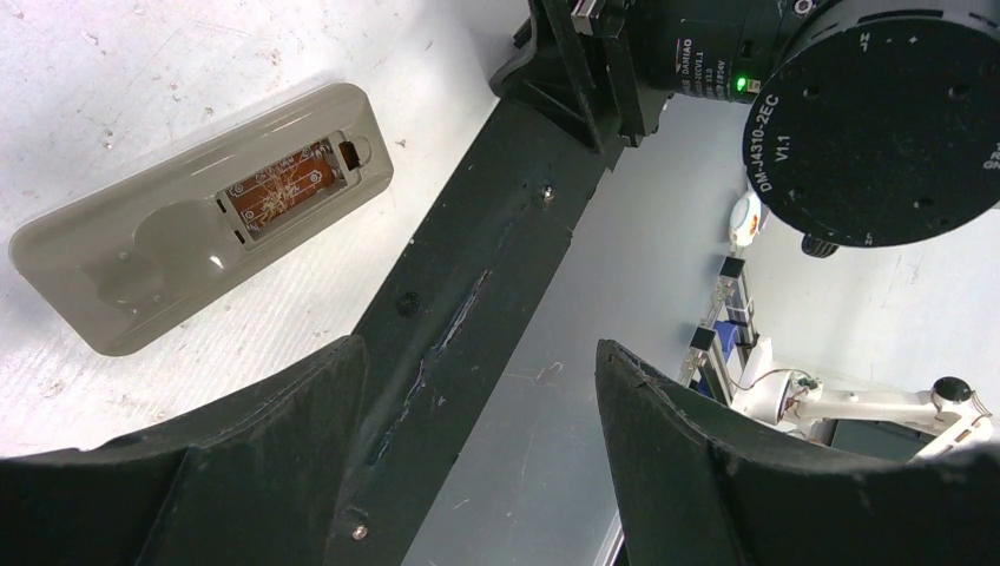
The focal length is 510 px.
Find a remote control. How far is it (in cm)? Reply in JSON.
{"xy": [153, 265], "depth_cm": 16.6}
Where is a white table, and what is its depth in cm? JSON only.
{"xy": [71, 71], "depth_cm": 15.3}
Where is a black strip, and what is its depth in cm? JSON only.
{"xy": [472, 271], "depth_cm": 31.5}
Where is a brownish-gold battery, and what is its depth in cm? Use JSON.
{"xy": [277, 198], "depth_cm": 19.2}
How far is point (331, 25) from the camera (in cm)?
21.2
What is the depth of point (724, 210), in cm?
67.6
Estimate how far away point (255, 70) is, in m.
0.19
